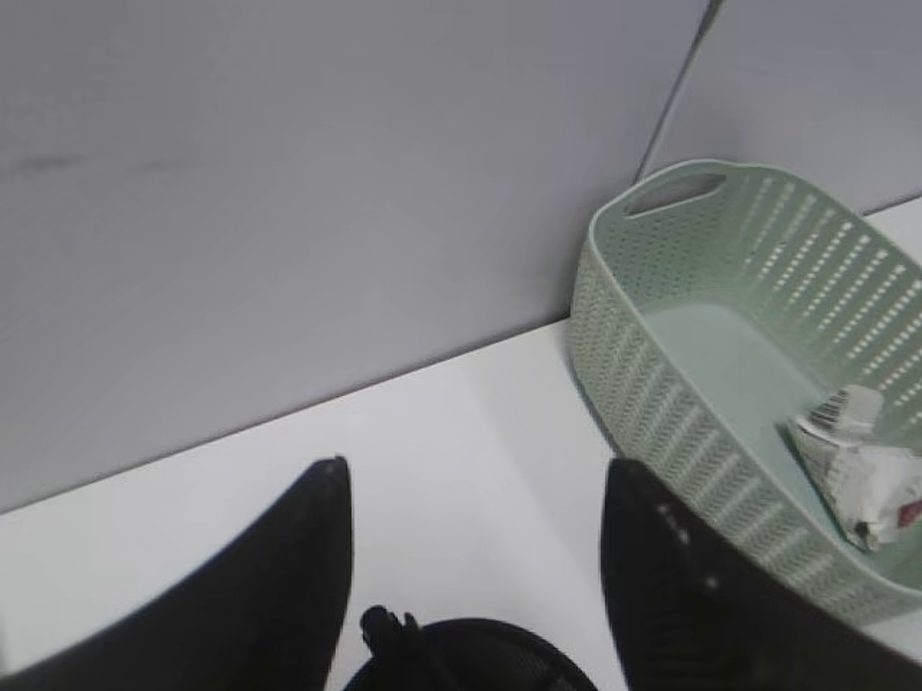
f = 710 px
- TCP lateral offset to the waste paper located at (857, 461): 18.1cm right
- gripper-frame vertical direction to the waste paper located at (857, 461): down
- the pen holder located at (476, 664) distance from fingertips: 10.8cm
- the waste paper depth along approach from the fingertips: 18.8cm
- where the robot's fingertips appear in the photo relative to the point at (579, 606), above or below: above
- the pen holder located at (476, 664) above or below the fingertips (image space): below
